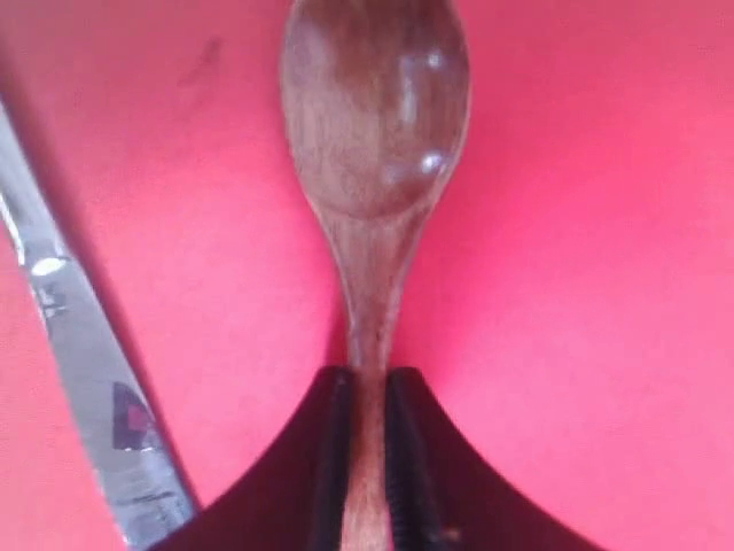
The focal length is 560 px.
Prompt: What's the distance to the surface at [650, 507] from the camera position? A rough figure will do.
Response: 125 millimetres

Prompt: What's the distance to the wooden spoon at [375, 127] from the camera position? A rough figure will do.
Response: 107 millimetres

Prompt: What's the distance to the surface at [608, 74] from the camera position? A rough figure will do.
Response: 125 millimetres

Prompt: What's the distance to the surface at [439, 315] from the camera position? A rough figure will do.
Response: 123 millimetres

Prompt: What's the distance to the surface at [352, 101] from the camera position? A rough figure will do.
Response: 108 millimetres

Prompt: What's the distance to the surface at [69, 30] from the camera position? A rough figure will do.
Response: 120 millimetres

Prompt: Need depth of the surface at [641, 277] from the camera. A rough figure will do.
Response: 129 millimetres

